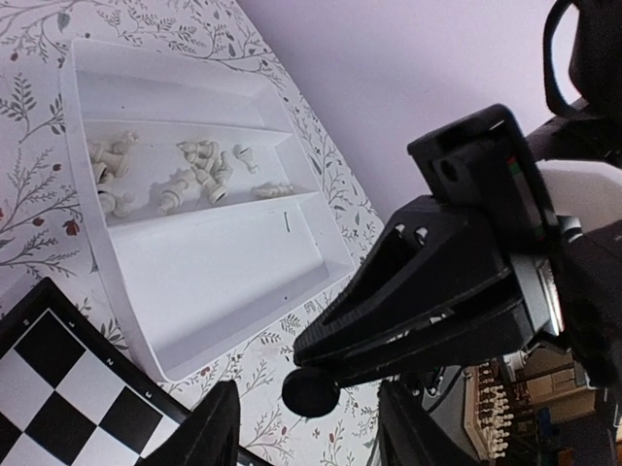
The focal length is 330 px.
Check whether the distance from the camera to the point at <189, 64> is below 40 cm. (Y/N)
Y.

Along the camera's optical axis, how much farther is the point at <553, 393> than the point at <484, 451>? Give it in centimetres. Just the number.
232.8

I'm trying to figure out if the point at <158, 312> or the point at <274, 254> is closer to the camera. Which?
point at <158, 312>

